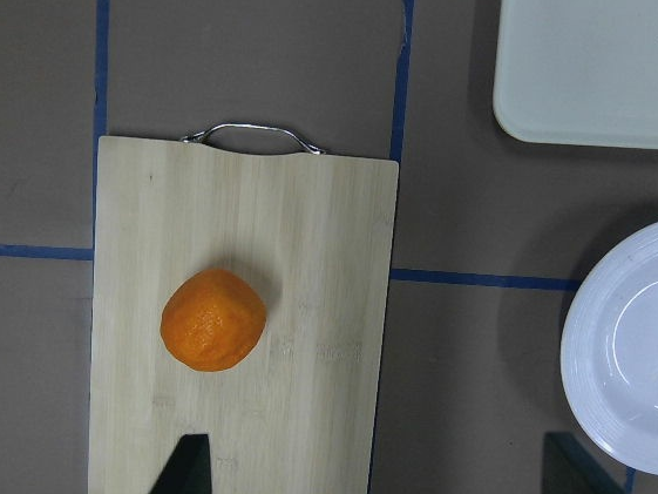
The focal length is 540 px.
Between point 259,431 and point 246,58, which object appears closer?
point 246,58

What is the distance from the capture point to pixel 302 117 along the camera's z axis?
17.68 inches

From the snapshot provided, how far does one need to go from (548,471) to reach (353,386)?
33.6cm

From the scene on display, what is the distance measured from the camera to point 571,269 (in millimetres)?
469

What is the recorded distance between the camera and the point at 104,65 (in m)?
0.441

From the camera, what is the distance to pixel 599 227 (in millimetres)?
464

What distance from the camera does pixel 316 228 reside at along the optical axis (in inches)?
17.88

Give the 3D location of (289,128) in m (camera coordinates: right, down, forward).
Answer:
(-0.033, -0.098, 0.450)

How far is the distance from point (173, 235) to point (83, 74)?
0.148 metres

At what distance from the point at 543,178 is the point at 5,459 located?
0.530 m

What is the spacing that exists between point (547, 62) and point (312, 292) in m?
0.269

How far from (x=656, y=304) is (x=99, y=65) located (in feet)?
1.665

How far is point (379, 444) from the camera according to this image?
48.3cm

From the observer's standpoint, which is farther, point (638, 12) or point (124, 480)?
point (124, 480)

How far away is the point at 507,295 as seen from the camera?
470mm

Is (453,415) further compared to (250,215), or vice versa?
(453,415)

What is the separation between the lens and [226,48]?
44.2 centimetres

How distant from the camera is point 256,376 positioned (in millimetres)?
466

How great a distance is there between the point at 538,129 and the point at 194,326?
12.45 inches

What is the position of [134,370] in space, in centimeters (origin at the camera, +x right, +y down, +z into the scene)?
(-16.6, 10.5, 46.3)

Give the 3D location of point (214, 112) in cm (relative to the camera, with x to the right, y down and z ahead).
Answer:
(-9.4, -11.1, 44.7)
